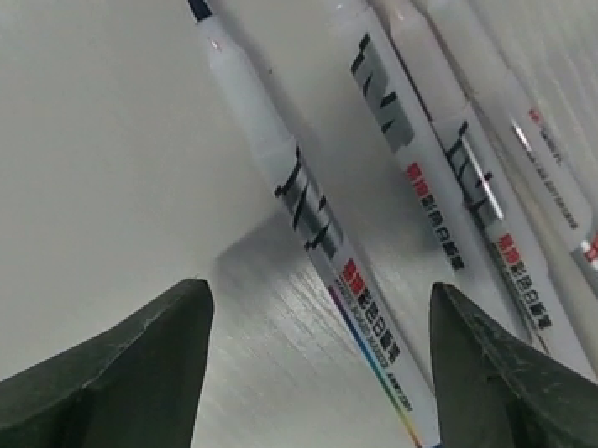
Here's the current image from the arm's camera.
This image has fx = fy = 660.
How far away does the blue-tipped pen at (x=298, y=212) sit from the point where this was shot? 5.9 inches
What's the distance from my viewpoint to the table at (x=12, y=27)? 5.2 inches
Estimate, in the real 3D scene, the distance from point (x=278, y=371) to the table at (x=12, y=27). 3.9 inches
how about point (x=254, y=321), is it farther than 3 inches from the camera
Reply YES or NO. YES
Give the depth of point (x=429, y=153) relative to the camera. 5.6 inches
